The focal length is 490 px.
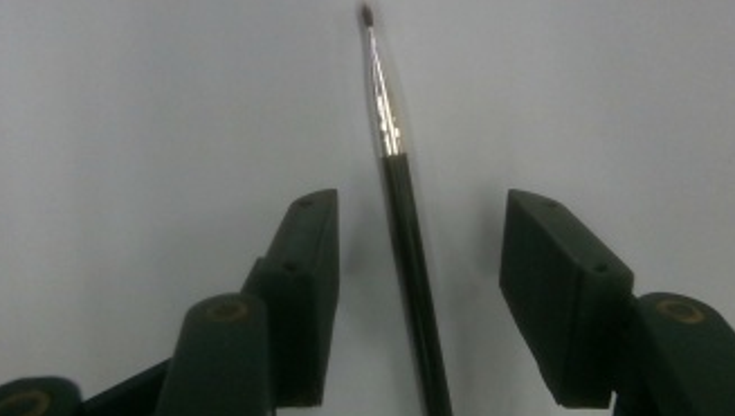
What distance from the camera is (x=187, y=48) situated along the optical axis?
0.387 feet

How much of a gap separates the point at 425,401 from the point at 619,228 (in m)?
0.062

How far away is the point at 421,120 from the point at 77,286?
92 mm

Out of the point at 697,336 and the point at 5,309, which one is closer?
the point at 697,336

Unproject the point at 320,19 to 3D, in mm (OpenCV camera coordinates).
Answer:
(-11, -46, 117)

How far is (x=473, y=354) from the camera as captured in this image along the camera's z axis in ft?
0.381

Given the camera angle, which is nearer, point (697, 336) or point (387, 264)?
point (697, 336)

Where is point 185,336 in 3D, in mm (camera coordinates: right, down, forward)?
(-22, 16, 61)

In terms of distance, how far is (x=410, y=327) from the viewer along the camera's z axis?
0.381ft

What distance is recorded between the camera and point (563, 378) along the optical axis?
7.3 centimetres

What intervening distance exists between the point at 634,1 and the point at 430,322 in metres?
0.092

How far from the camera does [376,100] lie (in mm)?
117

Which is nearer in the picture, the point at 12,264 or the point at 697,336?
the point at 697,336

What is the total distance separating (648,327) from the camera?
6.2cm

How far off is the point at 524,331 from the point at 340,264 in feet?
0.153

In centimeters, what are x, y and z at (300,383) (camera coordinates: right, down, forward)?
(-1.0, 2.5, 7.2)

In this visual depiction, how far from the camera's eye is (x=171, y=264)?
11.8cm

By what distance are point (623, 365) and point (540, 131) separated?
63 mm

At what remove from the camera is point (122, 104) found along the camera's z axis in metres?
0.118

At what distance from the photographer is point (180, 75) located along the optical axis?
11.8 cm

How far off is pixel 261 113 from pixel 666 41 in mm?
100
